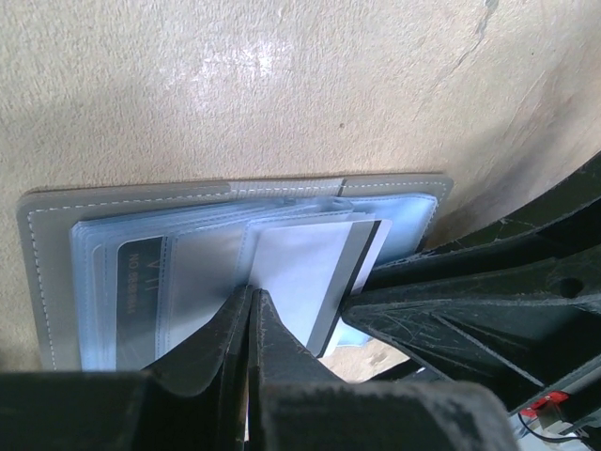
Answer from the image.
- How far would I have to move to get from pixel <455, 179> to pixel <535, 279> in a straight line in centimetres? Digits only.
= 5.6
- How far would I have to move to get from pixel <366, 258> to pixel <363, 371> in a straight line in centimetres? Digits only.
= 13.4
- How far would I have to move to get from pixel <322, 78> to pixel <446, 91> in a straight line in centimetres? Digits only.
= 5.5
- How much distance separates the camera from pixel <322, 78> in centimetres? Digits only.
= 12.0
- For this image, determine the depth of pixel <363, 371>. Report lengths in centimetres. Digits only.
= 27.2
- Under 50 cm from the camera, pixel <455, 179>?
= yes
- Let me know whether pixel <366, 258> is farther from the camera than 10 cm.
= yes
